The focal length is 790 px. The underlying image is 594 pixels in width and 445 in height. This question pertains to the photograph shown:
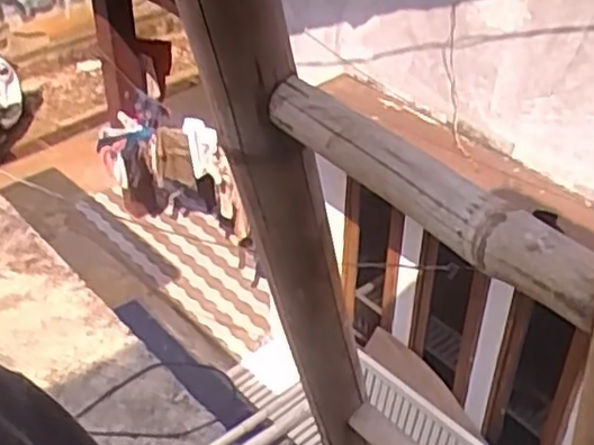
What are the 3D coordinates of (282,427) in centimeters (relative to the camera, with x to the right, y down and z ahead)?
(-3.3, 48.4, 185.3)

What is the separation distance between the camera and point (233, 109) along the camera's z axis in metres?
0.523

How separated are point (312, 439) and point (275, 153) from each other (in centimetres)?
155.7

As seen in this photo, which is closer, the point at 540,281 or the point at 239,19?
the point at 540,281

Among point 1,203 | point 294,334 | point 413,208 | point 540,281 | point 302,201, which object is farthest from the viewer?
point 1,203

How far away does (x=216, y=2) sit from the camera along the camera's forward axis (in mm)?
466

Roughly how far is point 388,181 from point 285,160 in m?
0.139

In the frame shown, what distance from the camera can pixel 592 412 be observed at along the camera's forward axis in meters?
0.380

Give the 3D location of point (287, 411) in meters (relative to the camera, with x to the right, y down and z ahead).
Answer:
(-0.022, 0.445, 1.846)

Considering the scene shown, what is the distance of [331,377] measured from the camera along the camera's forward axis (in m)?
0.796

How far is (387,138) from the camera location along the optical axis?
0.459 m

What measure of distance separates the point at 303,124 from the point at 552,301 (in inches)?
7.89

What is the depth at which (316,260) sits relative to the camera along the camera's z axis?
0.659 metres

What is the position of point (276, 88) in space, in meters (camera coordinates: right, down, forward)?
(-0.013, -0.087, 0.510)

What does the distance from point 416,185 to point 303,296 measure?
0.289m

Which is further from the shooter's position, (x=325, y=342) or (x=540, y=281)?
(x=325, y=342)

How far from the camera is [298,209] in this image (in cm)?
60.8

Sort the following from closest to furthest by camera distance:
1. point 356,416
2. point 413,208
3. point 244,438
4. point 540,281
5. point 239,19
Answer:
1. point 540,281
2. point 413,208
3. point 239,19
4. point 356,416
5. point 244,438

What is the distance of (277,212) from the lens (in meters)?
0.603

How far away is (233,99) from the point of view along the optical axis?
1.691 feet

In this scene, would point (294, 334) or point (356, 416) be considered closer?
point (294, 334)

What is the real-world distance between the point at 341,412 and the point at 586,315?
538 millimetres

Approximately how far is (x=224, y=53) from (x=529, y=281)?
233 millimetres
